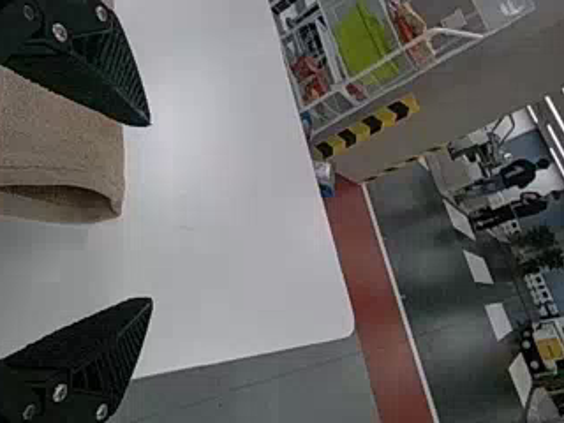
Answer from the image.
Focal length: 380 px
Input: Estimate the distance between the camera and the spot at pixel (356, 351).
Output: ~7.6 ft
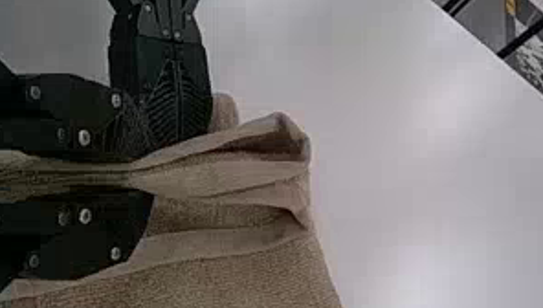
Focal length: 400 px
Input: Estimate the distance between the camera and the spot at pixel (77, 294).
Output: ~0.6 ft
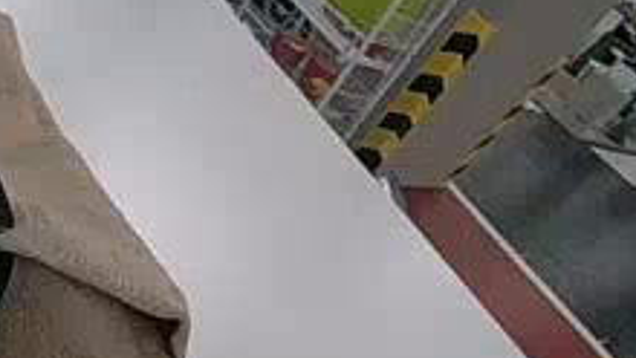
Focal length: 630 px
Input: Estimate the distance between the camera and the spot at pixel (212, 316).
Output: ~1.3 ft
